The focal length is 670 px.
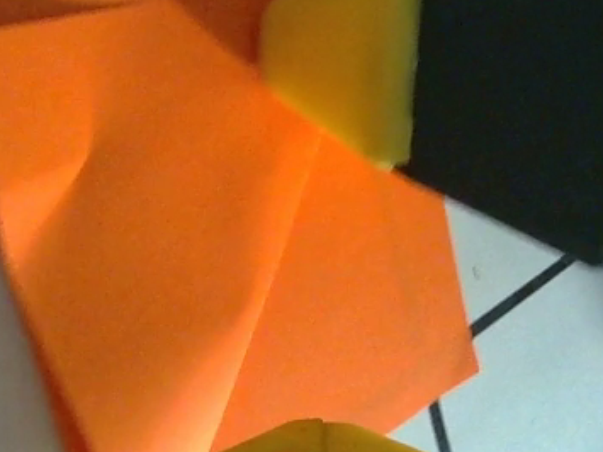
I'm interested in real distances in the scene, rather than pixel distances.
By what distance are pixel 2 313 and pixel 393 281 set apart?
0.082 metres

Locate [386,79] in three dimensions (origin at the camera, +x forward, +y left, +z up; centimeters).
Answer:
(9.8, -1.3, 2.2)

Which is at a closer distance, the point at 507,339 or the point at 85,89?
the point at 85,89

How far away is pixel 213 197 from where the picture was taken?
12.1cm

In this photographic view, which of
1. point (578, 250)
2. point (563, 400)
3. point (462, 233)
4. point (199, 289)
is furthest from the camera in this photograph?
point (563, 400)

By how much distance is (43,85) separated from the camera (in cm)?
10.2

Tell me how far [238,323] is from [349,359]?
1.16 inches

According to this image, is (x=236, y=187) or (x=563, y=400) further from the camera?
(x=563, y=400)

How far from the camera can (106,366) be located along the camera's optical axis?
0.359ft

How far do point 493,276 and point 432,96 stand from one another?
0.086 m

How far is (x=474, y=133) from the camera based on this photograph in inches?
3.81

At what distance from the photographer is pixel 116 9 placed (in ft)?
0.357

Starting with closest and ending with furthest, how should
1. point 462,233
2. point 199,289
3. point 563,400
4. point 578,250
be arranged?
point 578,250 → point 199,289 → point 462,233 → point 563,400

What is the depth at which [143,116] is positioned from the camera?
0.112 meters

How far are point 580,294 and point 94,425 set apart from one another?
14.7cm

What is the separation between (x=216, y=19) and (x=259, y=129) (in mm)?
21

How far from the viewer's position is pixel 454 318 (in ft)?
0.534

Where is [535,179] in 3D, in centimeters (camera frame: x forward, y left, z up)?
(9.5, -3.3, 0.7)

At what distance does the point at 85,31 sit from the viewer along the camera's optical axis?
0.106 meters

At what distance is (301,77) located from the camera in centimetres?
11.6

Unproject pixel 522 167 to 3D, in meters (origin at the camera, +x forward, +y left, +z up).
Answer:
(0.096, -0.032, 0.008)

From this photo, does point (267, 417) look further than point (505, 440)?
No

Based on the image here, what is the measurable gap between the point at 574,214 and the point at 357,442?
44mm
